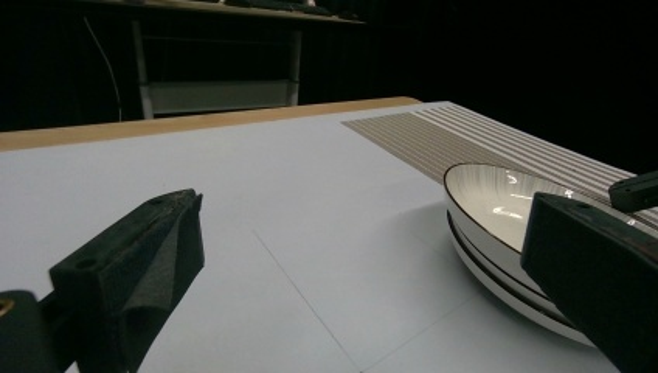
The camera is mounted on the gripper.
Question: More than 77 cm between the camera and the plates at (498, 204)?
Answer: No.

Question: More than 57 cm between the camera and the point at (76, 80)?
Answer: Yes.

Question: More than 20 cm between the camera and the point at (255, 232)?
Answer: Yes.

